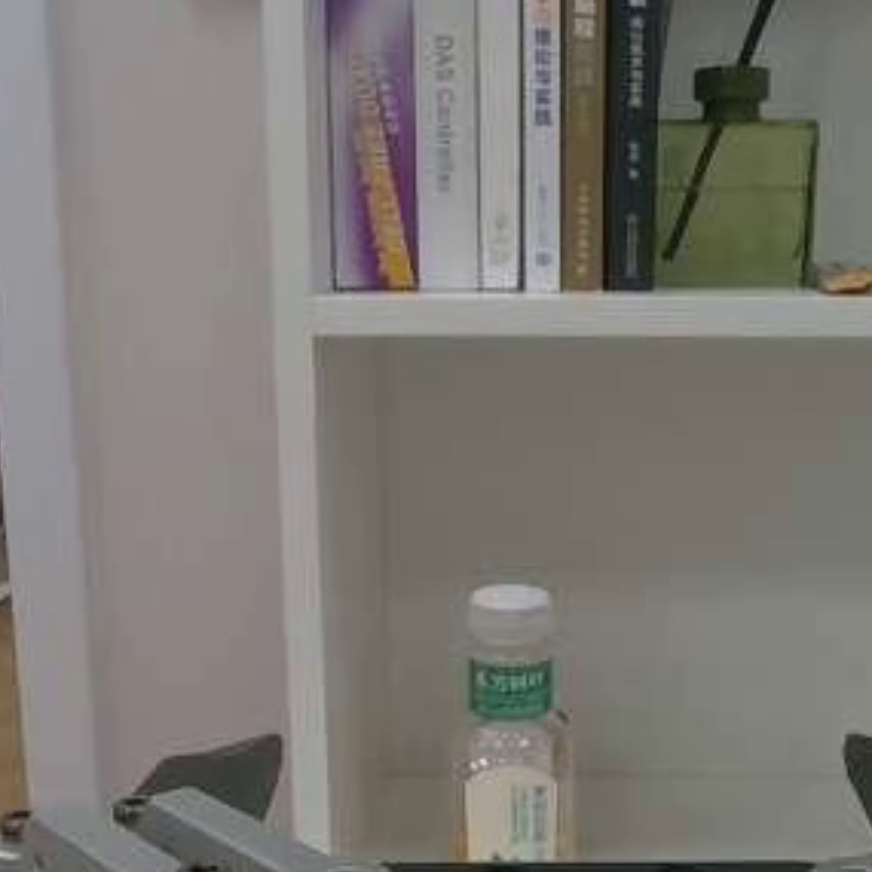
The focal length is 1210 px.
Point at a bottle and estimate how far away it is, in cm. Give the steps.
Location: (515, 763)
Edges: (470, 725), (565, 721)
Apparent size = sqrt((565 - 470)**2 + (725 - 721)**2) = 95 px
Physical size ~ 4.6 cm
Distance = focal length * physical size / apparent size = 1210 * 4.6 / 95 = 58.6 cm
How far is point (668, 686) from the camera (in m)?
0.84
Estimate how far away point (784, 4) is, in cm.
74.9
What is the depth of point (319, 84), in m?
0.56
